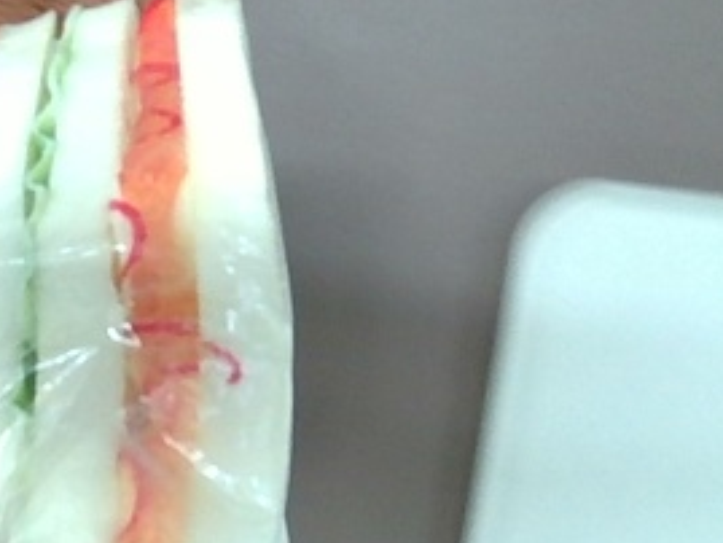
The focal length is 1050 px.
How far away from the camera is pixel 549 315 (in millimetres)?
466

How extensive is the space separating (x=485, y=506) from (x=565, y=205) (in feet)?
0.454

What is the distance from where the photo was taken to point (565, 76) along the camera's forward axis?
451 millimetres

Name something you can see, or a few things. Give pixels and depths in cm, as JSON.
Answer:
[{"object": "sandwich", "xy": [122, 377], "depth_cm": 14.6}]

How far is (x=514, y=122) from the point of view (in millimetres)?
453

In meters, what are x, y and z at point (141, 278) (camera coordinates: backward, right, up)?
(-0.152, -0.033, -0.001)

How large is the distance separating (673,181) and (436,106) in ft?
0.344

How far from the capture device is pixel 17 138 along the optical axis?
0.166 metres

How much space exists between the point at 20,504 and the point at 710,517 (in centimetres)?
41.3

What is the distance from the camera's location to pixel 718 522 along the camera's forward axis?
490 mm

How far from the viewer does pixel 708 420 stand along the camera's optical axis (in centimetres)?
48.1

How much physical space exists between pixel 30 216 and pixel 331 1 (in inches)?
11.82

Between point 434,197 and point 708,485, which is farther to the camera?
point 708,485

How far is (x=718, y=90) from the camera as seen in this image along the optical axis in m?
0.458

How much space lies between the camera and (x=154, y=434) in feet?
0.468

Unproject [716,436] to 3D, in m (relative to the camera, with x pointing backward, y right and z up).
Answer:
(-0.483, 0.153, -0.072)

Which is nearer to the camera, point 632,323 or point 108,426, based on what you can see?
point 108,426
